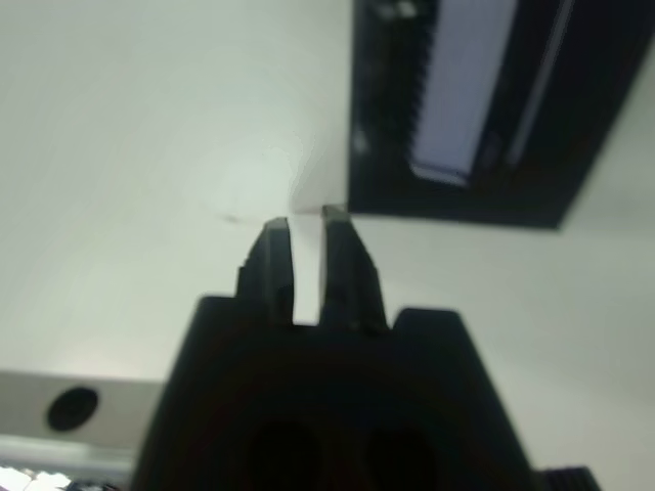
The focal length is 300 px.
Between the surface at (257, 143) and the surface at (30, 134), the greater distance from the camera belongs to the surface at (30, 134).
The 3D distance between the surface at (237, 63) and the surface at (257, 143) comes to 2.5 cm.
From the surface at (497, 223) to the surface at (239, 251) it is 10.7 cm.
Between the surface at (237, 63) and the surface at (253, 194), the greater distance from the camera belongs to the surface at (253, 194).
